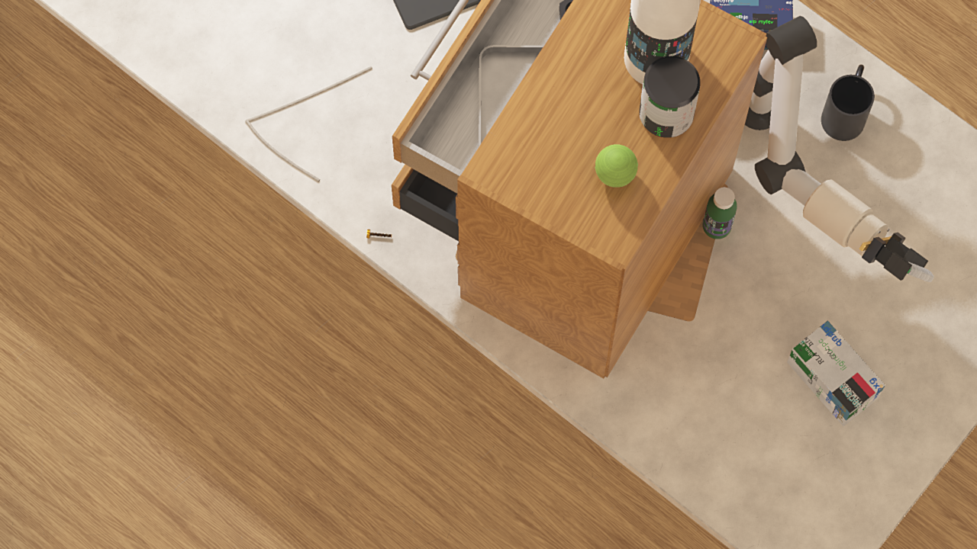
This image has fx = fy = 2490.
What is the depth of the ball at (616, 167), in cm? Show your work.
Actual size ≈ 5.5 cm
Opposite edges: (616, 145), (616, 187)
Size in the image = 187 - 145 = 42 px
Distance = focal length * actual size / size in the image = 2490 * 5.5 / 42 = 326.1 cm
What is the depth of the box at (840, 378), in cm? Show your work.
Actual size ≈ 13.5 cm
Opposite edges: (805, 338), (865, 407)
Size in the image = sqrt((865 - 805)^2 + (407 - 338)^2) = 91 px
Distance = focal length * actual size / size in the image = 2490 * 13.5 / 91 = 369.4 cm
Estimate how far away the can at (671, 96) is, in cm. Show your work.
Actual size ≈ 7.1 cm
Opposite edges: (642, 91), (696, 102)
Size in the image = sqrt((696 - 642)^2 + (102 - 91)^2) = 55 px
Distance = focal length * actual size / size in the image = 2490 * 7.1 / 55 = 321.4 cm
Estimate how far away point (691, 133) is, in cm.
333.7
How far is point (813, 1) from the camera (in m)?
4.674
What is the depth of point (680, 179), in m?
3.318
